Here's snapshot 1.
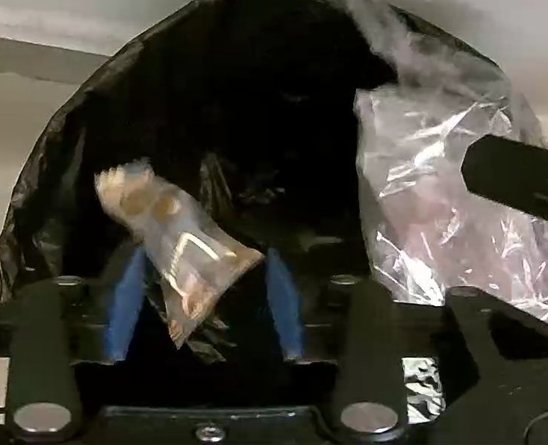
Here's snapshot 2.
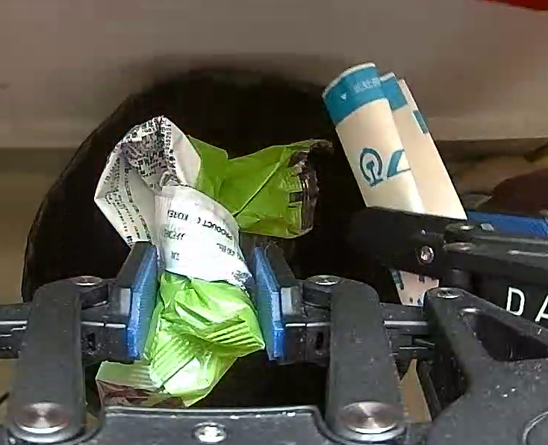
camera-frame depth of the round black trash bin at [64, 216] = 37.0 centimetres
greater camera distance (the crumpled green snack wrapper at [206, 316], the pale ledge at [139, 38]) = the pale ledge
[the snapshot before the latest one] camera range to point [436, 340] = 9.7 centimetres
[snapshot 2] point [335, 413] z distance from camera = 6.8 centimetres
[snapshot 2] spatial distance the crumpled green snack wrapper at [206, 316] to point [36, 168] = 47.6 centimetres
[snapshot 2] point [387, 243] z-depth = 17.2 centimetres
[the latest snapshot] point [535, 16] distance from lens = 37.4 centimetres
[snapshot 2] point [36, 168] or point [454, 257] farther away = point [36, 168]
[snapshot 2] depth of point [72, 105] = 45.0 centimetres
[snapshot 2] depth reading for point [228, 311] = 13.8 centimetres
